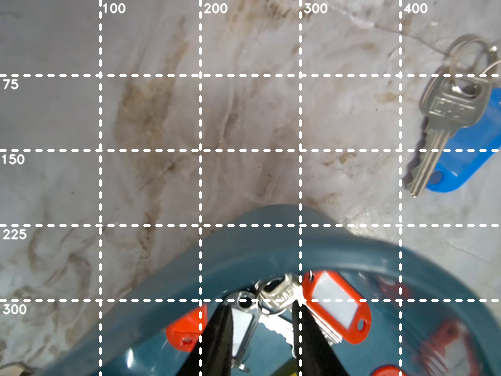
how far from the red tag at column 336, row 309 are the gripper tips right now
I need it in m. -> The gap is 0.039 m.
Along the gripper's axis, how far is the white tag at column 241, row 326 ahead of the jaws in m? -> 0.009 m or so.
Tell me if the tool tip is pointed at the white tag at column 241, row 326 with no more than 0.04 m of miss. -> Yes.
